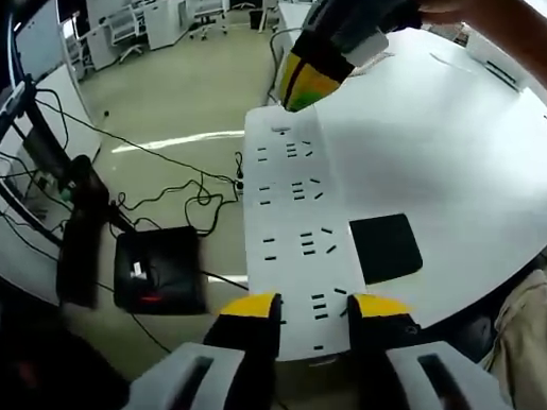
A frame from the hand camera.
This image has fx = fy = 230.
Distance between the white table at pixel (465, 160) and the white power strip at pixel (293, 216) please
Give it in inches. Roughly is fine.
roughly 9in
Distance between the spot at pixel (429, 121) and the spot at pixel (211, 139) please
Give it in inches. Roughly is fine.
roughly 49in
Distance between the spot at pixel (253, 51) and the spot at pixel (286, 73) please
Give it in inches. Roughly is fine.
roughly 100in
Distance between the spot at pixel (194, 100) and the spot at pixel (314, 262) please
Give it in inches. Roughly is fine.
roughly 70in
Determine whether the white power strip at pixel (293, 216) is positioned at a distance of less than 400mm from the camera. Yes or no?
yes
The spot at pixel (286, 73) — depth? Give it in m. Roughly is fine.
0.16m from the camera.
